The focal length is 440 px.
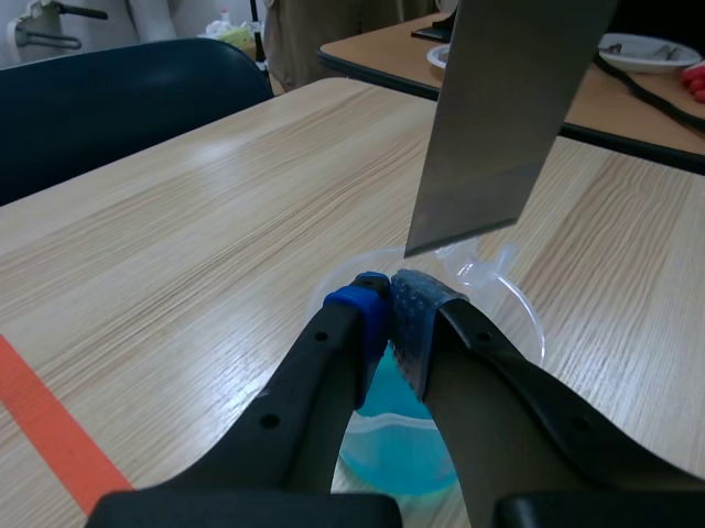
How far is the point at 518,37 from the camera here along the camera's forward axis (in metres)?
0.087

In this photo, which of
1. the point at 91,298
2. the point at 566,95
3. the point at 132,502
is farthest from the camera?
the point at 91,298

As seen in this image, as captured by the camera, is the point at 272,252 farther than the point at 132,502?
Yes

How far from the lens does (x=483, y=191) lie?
11.9cm

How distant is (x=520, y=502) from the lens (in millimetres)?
49

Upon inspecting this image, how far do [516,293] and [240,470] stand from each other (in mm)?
153

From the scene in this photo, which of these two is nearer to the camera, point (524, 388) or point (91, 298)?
point (524, 388)

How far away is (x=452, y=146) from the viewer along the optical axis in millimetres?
103

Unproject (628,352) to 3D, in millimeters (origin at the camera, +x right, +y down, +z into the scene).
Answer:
(170, 50, 268)

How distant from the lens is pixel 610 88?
2.026 feet

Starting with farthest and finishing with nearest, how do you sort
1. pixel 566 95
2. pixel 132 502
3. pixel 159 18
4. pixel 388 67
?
pixel 159 18 → pixel 388 67 → pixel 566 95 → pixel 132 502

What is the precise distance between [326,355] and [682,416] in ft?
0.808

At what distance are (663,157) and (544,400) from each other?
20.48 inches

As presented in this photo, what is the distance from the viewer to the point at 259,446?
6.4 cm

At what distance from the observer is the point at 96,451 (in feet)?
0.727

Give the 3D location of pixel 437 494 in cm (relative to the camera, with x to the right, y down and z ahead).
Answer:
(3.9, 10.6, 20.6)

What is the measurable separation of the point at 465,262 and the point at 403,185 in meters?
0.226

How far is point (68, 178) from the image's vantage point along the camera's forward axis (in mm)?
451

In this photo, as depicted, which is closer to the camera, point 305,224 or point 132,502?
point 132,502

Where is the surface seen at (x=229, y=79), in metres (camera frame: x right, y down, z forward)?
(-0.164, -0.250, 0.556)

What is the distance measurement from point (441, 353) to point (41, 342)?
0.922ft

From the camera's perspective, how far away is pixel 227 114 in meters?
0.556

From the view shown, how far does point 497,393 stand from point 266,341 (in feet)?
0.698
